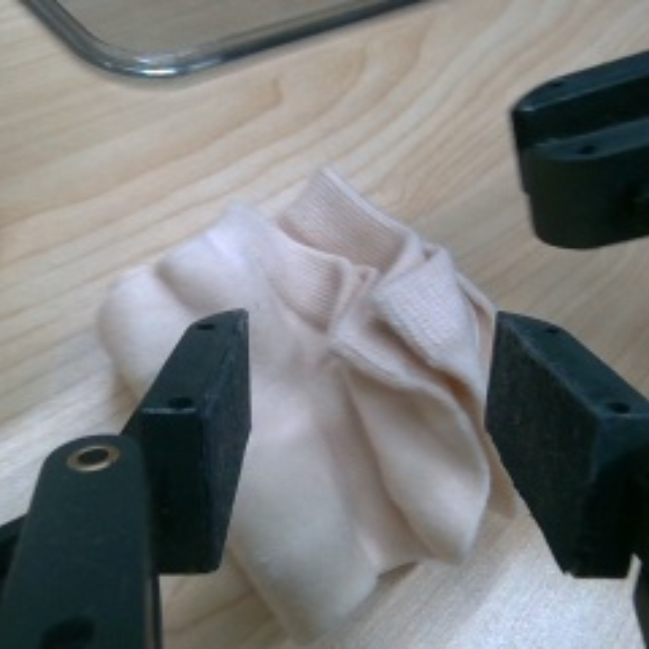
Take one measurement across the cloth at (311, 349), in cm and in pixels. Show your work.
True span ≈ 8.4 cm
Edges: (228, 212), (440, 561)
Span in the image = √((440 − 228)² + (561 − 212)²) = 408 px
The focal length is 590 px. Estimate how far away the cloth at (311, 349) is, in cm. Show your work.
Depth = focal length × true span ÷ span in the image = 590 × 8.4 ÷ 408 = 12.1 cm
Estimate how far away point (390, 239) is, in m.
0.14
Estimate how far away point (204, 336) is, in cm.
8.9
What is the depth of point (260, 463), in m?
0.10
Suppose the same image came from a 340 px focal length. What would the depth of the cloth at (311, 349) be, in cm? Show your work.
Depth = focal length × true span ÷ span in the image = 340 × 8.4 ÷ 408 = 7.0 cm
